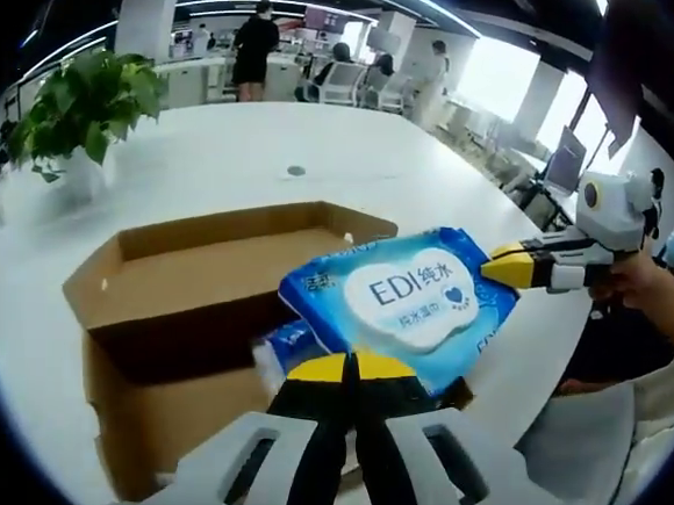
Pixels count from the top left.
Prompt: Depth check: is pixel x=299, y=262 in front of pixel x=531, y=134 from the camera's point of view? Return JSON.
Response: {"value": true}

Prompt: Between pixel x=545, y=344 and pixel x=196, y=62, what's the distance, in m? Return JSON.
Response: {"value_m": 3.625}

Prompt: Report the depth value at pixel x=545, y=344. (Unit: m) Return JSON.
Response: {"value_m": 0.296}

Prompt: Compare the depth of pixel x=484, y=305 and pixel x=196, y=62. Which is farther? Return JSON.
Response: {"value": "pixel x=196, y=62"}

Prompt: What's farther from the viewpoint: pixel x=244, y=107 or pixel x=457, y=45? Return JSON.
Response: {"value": "pixel x=457, y=45"}

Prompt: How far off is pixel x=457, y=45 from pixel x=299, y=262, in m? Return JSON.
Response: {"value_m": 6.281}

